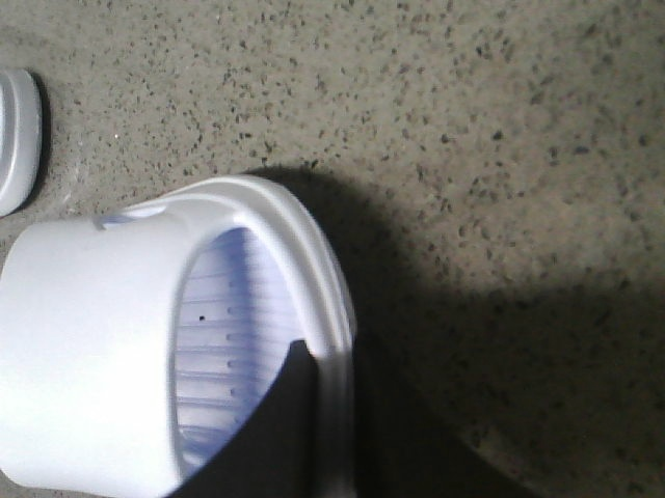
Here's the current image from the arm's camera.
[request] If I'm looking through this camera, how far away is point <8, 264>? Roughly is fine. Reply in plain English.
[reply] Roughly 152 mm.
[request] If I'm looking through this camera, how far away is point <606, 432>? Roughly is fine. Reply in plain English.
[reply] Roughly 111 mm.
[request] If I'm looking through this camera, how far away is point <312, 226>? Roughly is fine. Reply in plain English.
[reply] Roughly 123 mm.
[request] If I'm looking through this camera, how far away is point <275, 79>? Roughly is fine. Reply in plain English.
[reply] Roughly 174 mm.
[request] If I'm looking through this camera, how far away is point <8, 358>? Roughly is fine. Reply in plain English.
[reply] Roughly 140 mm.
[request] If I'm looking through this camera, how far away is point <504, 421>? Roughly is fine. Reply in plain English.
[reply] Roughly 124 mm.
